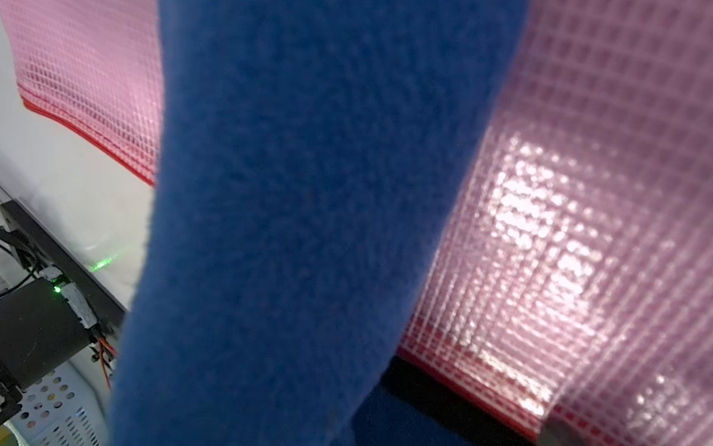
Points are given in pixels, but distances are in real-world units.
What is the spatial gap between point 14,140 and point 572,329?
0.334 metres

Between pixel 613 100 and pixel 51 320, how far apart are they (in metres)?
0.384

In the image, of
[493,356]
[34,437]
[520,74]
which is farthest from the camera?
[34,437]

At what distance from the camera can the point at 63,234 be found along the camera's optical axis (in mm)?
303

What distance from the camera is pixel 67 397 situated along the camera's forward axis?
581mm

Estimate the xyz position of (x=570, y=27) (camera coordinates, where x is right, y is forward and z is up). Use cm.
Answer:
(3.3, 6.0, 2.8)

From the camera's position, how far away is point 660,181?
63mm

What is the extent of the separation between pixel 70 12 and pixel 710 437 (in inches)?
8.06

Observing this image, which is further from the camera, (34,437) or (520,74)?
(34,437)

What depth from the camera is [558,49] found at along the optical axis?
0.204ft

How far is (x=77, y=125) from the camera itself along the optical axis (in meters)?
0.178

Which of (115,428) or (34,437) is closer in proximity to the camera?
(115,428)

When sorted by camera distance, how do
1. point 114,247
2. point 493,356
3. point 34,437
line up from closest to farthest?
point 493,356 < point 114,247 < point 34,437

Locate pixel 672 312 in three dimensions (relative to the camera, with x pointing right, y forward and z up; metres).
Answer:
(0.057, 0.071, -0.015)

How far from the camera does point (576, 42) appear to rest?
0.199 ft

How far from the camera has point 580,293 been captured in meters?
0.081

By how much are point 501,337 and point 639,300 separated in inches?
1.31

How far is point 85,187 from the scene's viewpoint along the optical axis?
227mm

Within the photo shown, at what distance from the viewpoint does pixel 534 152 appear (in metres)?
0.072

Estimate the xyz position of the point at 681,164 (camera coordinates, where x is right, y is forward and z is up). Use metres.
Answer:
(0.050, 0.060, 0.008)

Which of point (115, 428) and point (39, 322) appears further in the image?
point (39, 322)

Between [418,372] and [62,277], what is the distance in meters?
0.327
